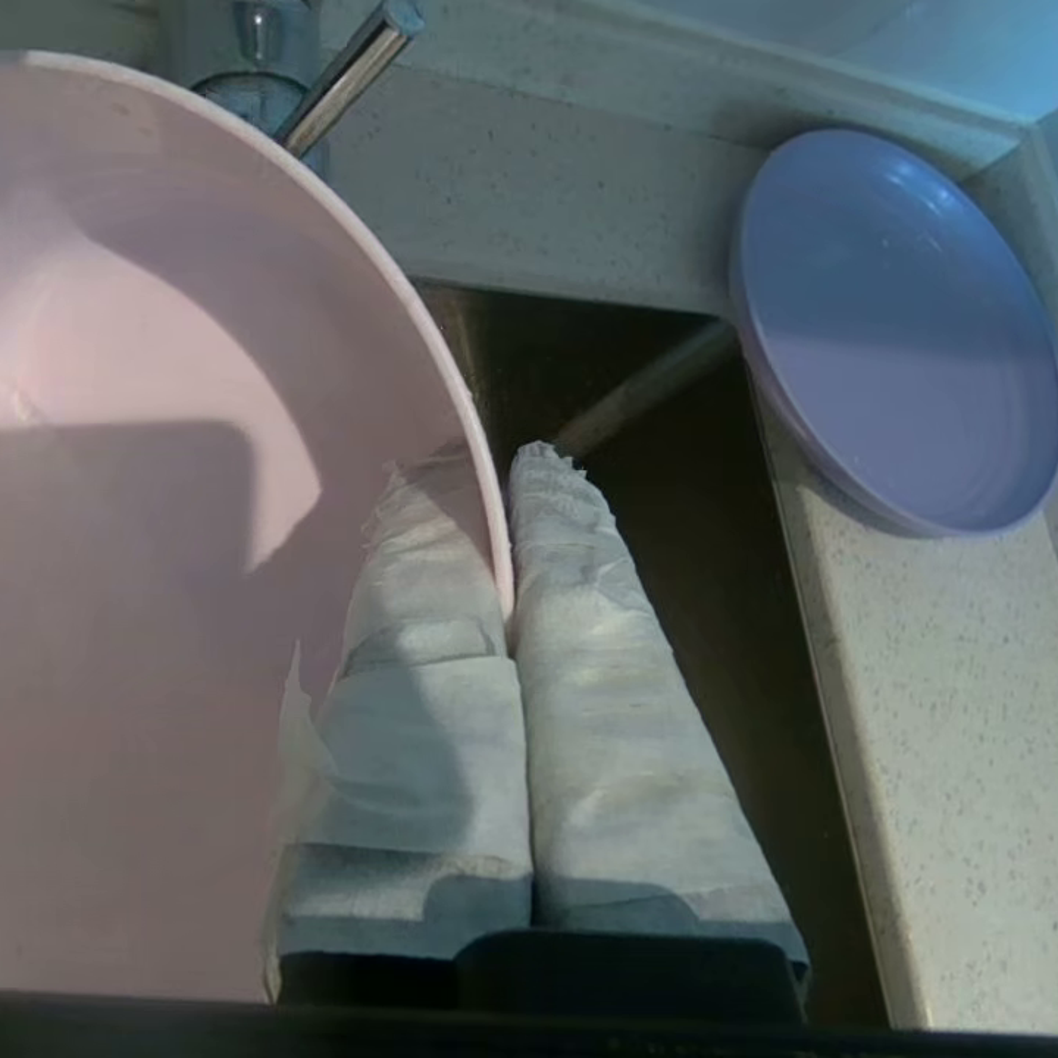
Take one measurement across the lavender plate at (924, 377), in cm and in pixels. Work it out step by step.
True size ~ 20.6 cm
Opposite edges: (771, 154), (1024, 523)
Size in pixels = sqrt((1024 - 771)**2 + (523 - 154)**2) = 447 px
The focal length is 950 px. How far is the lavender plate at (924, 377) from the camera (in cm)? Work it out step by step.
Distance from the camera = focal length * true size / size in pixels = 950 * 20.6 / 447 = 43.8 cm
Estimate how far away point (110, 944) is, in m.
0.138
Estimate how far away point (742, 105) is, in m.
0.463
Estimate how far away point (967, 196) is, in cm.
48.7
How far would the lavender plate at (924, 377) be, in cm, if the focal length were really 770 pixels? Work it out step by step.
Distance from the camera = focal length * true size / size in pixels = 770 * 20.6 / 447 = 35.5 cm
